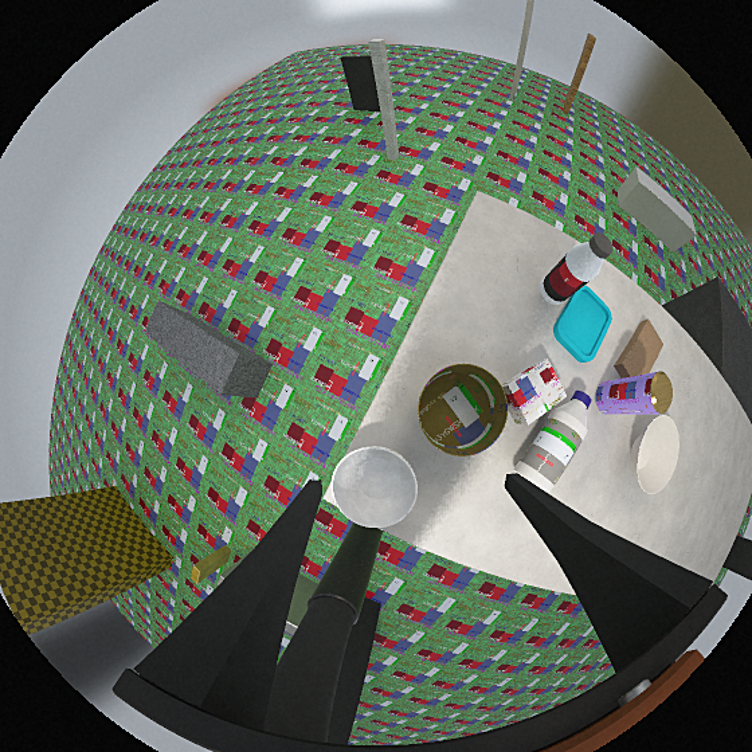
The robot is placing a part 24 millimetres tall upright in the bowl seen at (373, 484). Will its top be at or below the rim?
Yes.
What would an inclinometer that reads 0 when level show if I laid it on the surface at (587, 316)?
About 0°.
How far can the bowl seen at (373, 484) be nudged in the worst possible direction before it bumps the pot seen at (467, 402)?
About 37 millimetres.
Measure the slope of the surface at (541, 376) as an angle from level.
About 0°.
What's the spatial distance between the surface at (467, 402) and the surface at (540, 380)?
About 104 millimetres.
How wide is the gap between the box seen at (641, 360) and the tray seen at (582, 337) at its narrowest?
About 50 millimetres.
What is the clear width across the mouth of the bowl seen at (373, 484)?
About 103 millimetres.
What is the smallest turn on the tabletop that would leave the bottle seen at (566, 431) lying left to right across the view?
About 52°.
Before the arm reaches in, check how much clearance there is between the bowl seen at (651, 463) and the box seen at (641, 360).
About 55 millimetres.
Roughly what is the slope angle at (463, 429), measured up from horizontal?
About 0°.
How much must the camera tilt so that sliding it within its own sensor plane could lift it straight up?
About 80°.
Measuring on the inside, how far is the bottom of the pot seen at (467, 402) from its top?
About 64 millimetres.
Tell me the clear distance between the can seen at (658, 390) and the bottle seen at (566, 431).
About 35 millimetres.
